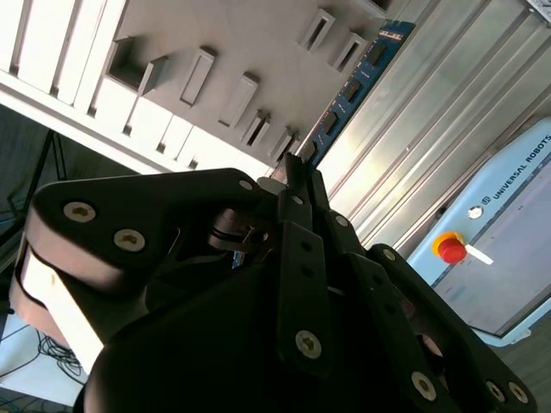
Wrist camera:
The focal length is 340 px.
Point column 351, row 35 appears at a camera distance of 30.3 cm.
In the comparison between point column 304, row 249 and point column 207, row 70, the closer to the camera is point column 304, row 249.
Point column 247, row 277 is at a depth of 8.6 cm.
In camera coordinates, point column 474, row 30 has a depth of 32.2 cm.
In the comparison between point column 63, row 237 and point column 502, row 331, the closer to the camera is point column 63, row 237.
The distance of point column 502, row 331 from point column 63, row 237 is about 59.2 cm.
